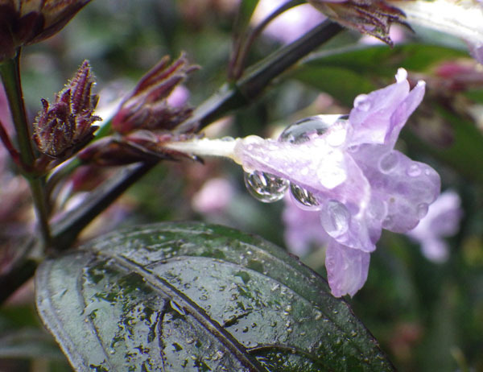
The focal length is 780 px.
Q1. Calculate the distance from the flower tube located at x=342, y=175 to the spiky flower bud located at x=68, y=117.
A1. 3.2 centimeters.

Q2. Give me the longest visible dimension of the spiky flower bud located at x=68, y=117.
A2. 1.1 centimeters.

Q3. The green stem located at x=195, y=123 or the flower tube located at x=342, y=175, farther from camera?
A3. The green stem.

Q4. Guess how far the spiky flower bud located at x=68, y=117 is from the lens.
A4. 8.9 centimeters.

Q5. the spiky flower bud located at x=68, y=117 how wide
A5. 0.7 centimeters.

